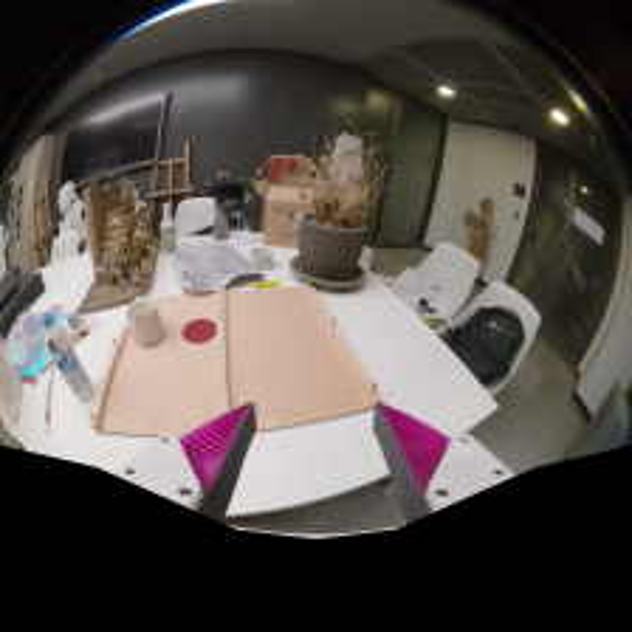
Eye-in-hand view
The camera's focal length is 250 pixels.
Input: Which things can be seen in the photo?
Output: In view are a white table, a wooden board, a cup, bottles, a potted plant, papers, a cardboard box, white chairs and a bag.
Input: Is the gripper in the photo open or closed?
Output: It is open.
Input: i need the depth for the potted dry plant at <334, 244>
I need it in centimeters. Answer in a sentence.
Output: The camera is separated from the potted dry plant at <334, 244> by 72.4cm.
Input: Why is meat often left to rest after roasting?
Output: Resting lets the juices settle back through the meat, so fewer run out when it is carved.
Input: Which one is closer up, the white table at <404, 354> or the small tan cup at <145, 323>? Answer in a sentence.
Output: Depth-wise, of the white table at <404, 354> and the small tan cup at <145, 323>, the nearer is the small tan cup.
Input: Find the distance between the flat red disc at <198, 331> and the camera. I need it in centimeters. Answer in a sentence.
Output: Seen from the camera, the flat red disc at <198, 331> lies at a depth of 54.9cm.
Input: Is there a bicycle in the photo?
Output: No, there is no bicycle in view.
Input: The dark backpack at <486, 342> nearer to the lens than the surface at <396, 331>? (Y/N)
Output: N.
